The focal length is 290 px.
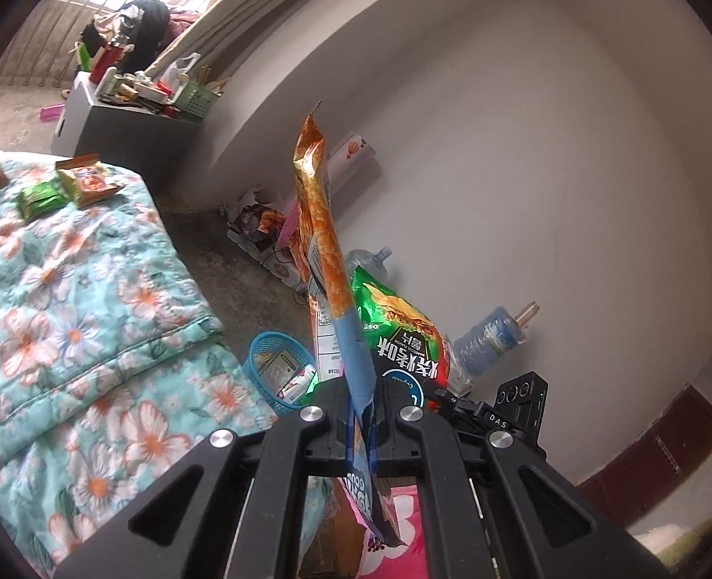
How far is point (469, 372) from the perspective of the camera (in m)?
1.470

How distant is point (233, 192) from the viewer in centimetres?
142.6

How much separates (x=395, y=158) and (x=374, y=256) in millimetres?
577

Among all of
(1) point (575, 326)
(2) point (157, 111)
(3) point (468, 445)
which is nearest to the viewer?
(3) point (468, 445)

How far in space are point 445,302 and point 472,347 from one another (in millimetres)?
319

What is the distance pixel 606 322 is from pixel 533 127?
1.330 meters

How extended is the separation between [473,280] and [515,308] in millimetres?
322

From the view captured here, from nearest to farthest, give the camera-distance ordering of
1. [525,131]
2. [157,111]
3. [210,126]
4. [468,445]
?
[468,445]
[157,111]
[210,126]
[525,131]

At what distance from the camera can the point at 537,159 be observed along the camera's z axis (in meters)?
1.308

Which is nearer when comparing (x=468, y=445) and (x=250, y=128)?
(x=468, y=445)

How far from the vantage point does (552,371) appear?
5.014 ft

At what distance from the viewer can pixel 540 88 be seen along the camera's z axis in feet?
3.836

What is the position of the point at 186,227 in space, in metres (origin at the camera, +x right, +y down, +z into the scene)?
(-0.777, -0.279, 1.140)

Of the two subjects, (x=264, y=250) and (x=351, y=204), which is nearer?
(x=264, y=250)

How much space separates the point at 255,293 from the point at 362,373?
48.93 inches

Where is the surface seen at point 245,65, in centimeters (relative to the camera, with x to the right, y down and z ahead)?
(-52.5, -104.0, 96.6)

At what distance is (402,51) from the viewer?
128.4 cm

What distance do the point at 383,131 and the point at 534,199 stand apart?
95.5cm

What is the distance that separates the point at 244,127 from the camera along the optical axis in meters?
1.063

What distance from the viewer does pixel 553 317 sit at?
4.832 feet

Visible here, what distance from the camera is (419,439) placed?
6.9 centimetres

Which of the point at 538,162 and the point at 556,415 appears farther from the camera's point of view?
the point at 556,415

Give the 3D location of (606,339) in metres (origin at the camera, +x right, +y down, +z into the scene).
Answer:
(1.687, 0.345, 1.379)
